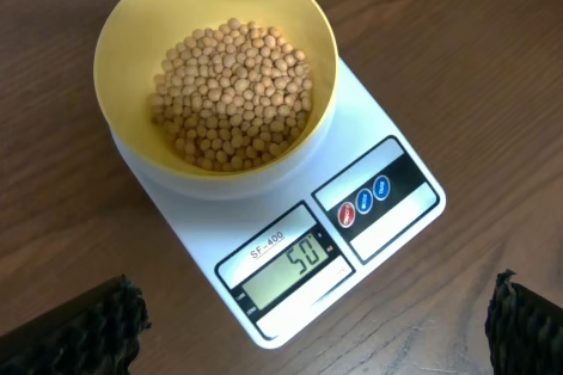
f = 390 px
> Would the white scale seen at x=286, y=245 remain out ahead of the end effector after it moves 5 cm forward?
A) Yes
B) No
A
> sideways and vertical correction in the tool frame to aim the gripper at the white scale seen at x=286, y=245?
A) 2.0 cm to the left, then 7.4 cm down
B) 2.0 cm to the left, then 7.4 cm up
A
